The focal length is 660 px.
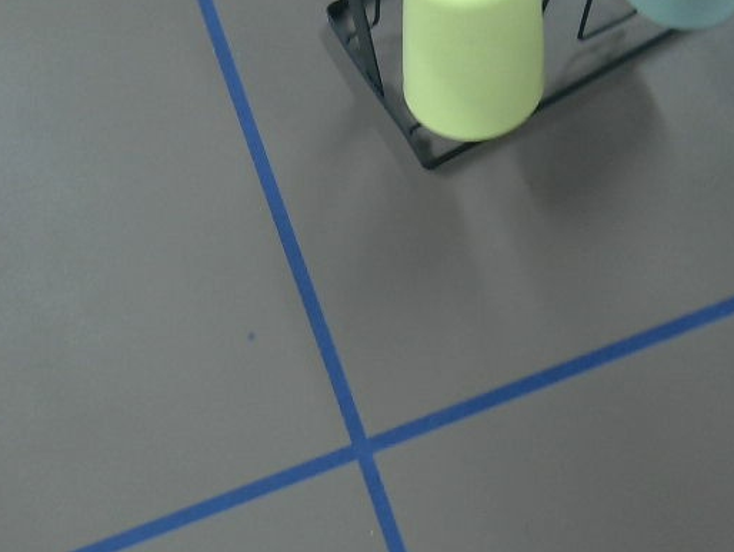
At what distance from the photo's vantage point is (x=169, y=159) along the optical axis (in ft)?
1.522

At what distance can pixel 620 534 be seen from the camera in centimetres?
38.8

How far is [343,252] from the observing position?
43.8 centimetres

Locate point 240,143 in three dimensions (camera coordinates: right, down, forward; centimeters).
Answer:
(-8.6, -9.0, 46.0)

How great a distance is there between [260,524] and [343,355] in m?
0.117

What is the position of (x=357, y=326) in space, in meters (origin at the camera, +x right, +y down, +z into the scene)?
(-0.006, 0.033, 0.428)

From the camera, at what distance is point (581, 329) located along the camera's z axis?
41.2 cm

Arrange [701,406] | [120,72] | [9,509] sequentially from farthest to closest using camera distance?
[120,72]
[9,509]
[701,406]

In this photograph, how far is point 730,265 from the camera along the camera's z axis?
1.344 feet

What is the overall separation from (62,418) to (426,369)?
24.0cm

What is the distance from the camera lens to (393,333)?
16.73 inches

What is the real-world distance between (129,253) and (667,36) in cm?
38.8

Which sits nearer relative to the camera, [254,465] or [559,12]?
[254,465]

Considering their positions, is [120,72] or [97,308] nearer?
[97,308]

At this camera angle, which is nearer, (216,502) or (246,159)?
(216,502)

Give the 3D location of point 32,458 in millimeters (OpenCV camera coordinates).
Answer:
(-218, 119, 436)

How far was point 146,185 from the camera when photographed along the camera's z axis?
0.462 meters

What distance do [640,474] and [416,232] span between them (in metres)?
0.205

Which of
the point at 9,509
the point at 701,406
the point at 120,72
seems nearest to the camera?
the point at 701,406

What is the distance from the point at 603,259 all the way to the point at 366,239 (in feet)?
0.503

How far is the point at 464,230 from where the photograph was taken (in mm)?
432

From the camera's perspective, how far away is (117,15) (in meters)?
0.489

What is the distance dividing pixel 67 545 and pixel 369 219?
284 millimetres
